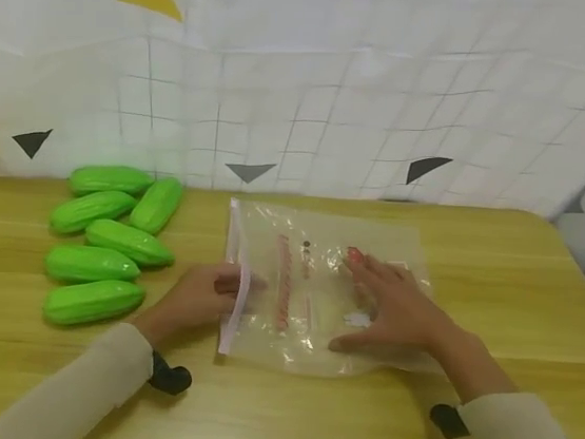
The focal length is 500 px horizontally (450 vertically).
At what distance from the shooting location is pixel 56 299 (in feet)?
1.834

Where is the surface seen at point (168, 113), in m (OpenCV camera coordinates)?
(-0.162, -0.154, 0.636)

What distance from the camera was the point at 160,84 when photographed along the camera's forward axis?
60.0 centimetres

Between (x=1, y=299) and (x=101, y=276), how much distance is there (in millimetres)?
135

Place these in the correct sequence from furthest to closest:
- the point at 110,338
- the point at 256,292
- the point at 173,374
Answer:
1. the point at 256,292
2. the point at 173,374
3. the point at 110,338

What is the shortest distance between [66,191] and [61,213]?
9.4cm

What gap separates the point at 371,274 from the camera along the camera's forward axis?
27.65 inches

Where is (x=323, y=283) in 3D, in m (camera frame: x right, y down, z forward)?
(0.038, 0.094, 0.705)

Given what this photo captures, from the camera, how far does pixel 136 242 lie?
633 mm

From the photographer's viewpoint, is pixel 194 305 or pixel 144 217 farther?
pixel 144 217

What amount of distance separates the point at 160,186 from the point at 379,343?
37.0 cm

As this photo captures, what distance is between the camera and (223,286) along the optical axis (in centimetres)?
60.2

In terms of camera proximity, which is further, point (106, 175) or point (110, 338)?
point (106, 175)

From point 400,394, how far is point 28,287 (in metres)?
0.473

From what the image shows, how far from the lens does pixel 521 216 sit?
899 mm

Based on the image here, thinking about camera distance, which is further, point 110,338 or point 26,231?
point 26,231

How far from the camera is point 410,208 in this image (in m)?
0.889

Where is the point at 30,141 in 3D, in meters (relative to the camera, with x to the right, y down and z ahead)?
(-0.377, -0.125, 0.665)

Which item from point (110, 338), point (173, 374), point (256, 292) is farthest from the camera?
point (256, 292)

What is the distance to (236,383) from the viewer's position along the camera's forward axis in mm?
589

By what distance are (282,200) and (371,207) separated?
5.95 inches

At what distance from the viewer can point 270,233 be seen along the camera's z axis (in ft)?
2.337

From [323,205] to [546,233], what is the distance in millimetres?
341
